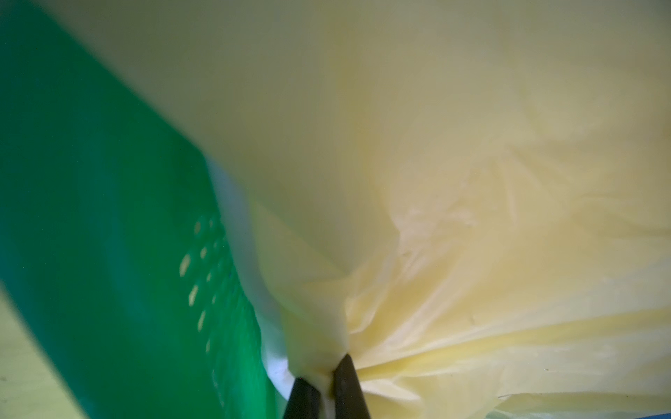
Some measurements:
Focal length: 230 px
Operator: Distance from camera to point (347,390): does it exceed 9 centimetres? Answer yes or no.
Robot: No.
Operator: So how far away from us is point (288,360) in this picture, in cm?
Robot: Its depth is about 8.3 centimetres.
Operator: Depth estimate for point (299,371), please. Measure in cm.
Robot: It's 7.8 centimetres away.
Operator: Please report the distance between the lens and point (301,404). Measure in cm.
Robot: It's 6.5 centimetres away.
